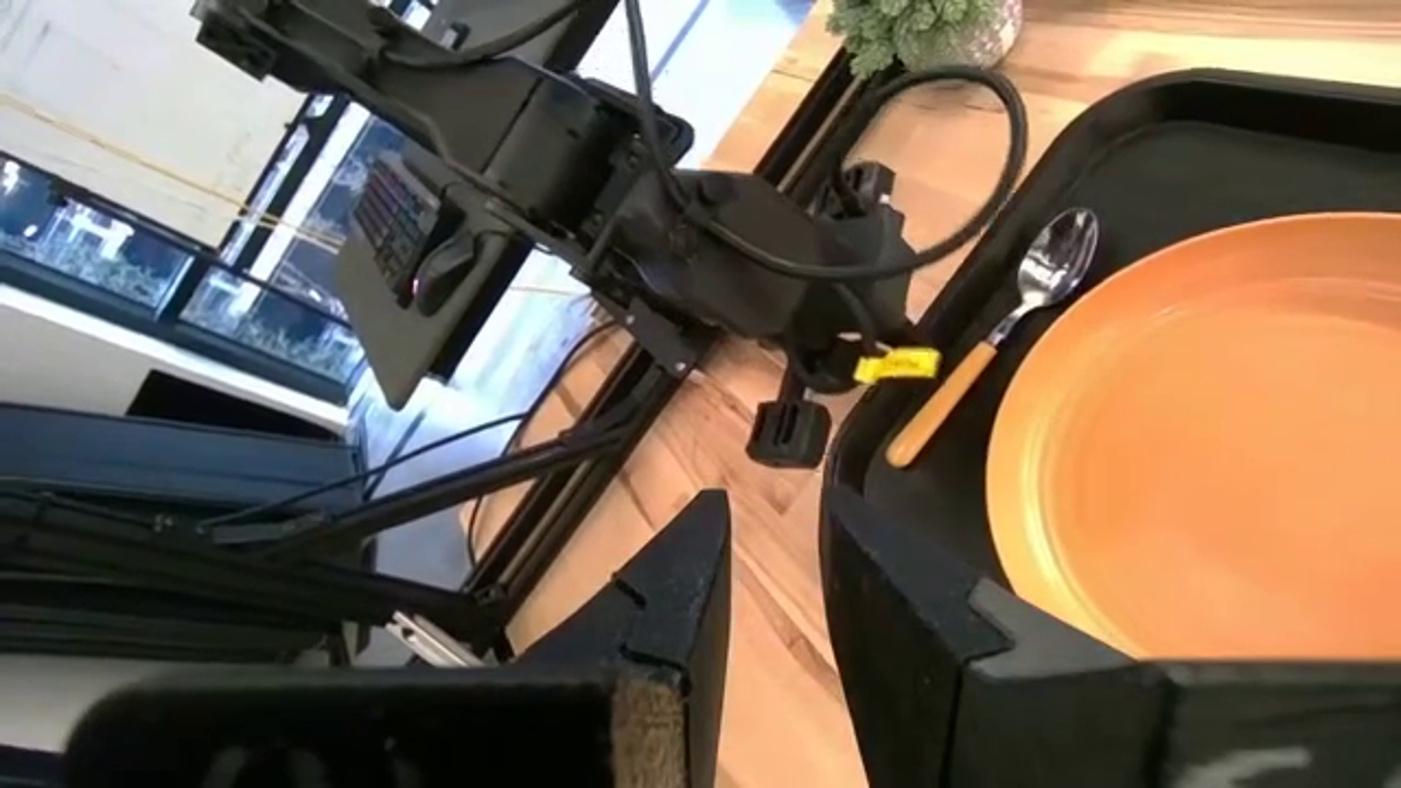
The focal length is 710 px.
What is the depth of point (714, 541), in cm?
8.4
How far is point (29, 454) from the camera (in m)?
2.257
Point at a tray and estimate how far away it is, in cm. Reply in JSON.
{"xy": [1213, 149], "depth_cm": 41.2}
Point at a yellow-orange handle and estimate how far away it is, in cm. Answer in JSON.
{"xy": [907, 445], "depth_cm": 46.2}
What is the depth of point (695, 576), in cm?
7.4
